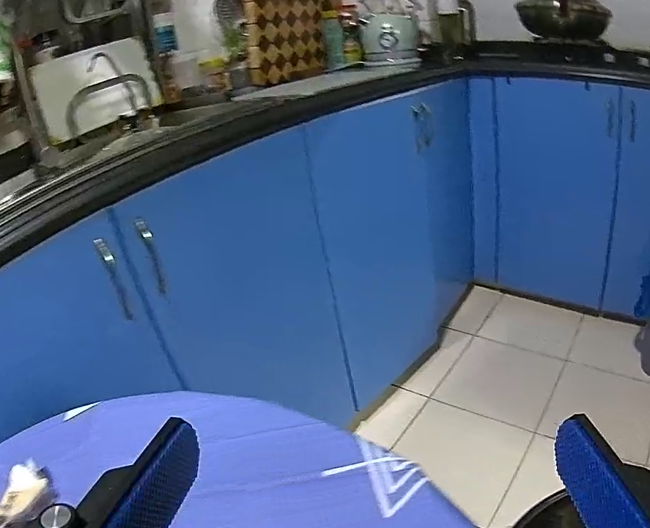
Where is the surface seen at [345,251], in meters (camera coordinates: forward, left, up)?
(0.893, -0.040, 0.026)

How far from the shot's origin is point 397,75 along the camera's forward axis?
3.057 feet

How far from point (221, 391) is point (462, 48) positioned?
1447mm

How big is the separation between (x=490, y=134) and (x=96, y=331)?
1.158 metres

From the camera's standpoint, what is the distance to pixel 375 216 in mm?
950

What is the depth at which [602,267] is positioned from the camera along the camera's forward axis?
1174 mm

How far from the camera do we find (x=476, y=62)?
1174mm

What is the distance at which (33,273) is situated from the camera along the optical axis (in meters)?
0.440

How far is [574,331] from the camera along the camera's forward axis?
122.4cm

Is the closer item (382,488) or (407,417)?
(382,488)

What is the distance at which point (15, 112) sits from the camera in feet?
2.546

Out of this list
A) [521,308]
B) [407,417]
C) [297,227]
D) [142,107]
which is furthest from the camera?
[521,308]

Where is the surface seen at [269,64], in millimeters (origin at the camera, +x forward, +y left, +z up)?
(1130, 159, 534)

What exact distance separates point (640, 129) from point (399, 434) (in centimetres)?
101.0

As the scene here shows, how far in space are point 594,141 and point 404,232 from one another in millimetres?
596

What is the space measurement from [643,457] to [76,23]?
1.649 m

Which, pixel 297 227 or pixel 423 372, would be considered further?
pixel 423 372

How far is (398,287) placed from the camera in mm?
1077

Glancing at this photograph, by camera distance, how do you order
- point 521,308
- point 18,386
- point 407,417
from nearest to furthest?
point 18,386, point 407,417, point 521,308

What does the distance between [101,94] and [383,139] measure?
631 mm

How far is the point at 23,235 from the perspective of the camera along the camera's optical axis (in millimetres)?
425

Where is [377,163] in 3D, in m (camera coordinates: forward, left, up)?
(0.919, -0.106, 0.208)

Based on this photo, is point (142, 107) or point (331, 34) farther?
point (331, 34)
